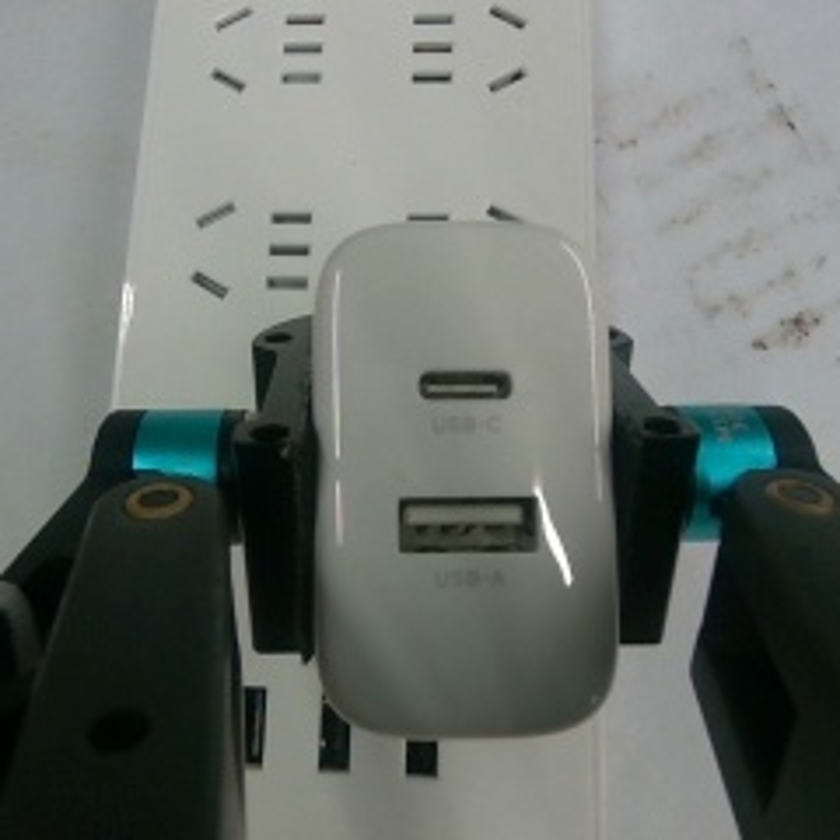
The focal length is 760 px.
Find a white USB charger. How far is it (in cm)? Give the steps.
Position in the image: (460, 481)
Endpoints: (458, 221), (465, 735)
Size in the image = sqrt((465 - 458)**2 + (735 - 221)**2) = 514 px
Real size ~ 6.0 cm
Distance = focal length * real size / size in the image = 760 * 6.0 / 514 = 8.9 cm
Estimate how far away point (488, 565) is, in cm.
8.7
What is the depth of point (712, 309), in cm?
16.2
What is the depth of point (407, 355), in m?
0.09
